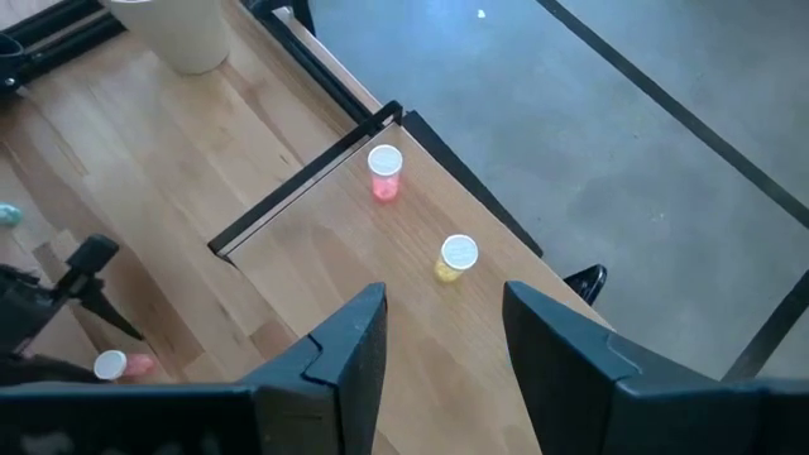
Toward the red-pink bottle at (386, 173), the yellow bottle at (455, 257) must move in the image in this vertical direction: up.
The red-pink bottle at (386, 173) is out of line with the gripper, and to fix that it must be moved in the image to the right.
To avoid the yellow bottle at (455, 257), the gripper should sidestep left.
